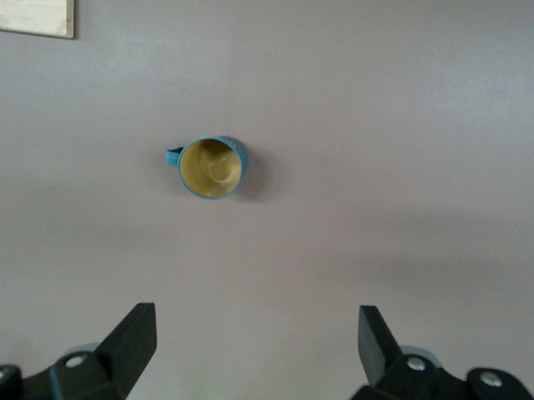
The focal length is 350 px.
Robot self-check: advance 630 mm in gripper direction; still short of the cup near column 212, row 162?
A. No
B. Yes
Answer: A
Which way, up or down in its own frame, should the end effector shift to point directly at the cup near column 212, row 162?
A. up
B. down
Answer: A
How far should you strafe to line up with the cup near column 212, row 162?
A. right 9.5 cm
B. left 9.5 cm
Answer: B
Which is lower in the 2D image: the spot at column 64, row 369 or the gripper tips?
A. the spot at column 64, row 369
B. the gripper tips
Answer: A
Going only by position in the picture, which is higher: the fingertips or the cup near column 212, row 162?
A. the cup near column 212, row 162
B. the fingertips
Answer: A
